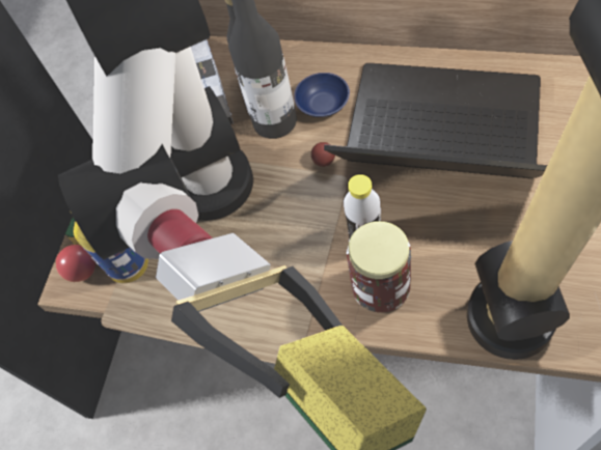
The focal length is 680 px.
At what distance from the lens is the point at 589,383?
3.847 ft

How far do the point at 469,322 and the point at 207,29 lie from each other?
1.702 feet

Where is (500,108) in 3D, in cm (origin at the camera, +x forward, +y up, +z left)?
(110.1, 19.1, -32.7)

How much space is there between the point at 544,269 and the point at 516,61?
21.80 inches

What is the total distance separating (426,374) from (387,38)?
899 millimetres

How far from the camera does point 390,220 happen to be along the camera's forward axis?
1.041m

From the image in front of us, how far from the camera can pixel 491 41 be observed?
4.279 feet

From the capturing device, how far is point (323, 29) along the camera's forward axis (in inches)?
53.64

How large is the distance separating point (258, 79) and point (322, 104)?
0.583 ft

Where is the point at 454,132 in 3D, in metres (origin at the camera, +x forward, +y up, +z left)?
(1.090, 0.150, -0.248)

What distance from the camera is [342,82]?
1155mm

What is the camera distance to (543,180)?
64.6 cm

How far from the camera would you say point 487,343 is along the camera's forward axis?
2.945ft

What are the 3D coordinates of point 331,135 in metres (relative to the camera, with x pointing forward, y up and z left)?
(1.134, 0.150, -0.052)

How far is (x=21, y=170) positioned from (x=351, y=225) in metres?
0.819

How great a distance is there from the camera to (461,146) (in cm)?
107.4

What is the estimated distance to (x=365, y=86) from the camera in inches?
45.64
